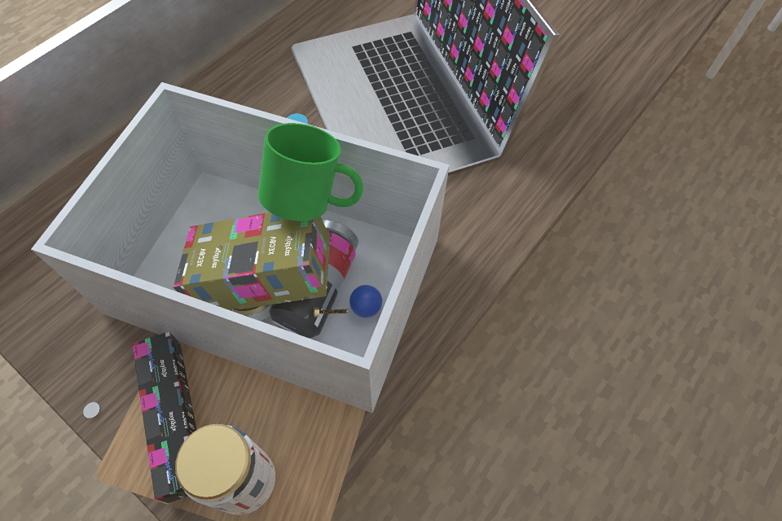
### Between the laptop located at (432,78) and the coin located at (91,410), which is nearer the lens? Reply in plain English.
Between the coin located at (91,410) and the laptop located at (432,78), the one closer to the camera is the coin.

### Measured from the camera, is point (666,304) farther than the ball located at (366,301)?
yes

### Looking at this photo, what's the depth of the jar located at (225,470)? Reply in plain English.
The jar located at (225,470) sits 51cm from the camera.

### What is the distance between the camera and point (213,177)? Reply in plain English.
Point (213,177) is at a depth of 84cm.

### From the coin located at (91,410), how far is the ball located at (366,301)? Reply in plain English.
A string stretched from the coin located at (91,410) to the ball located at (366,301) would measure 35cm.

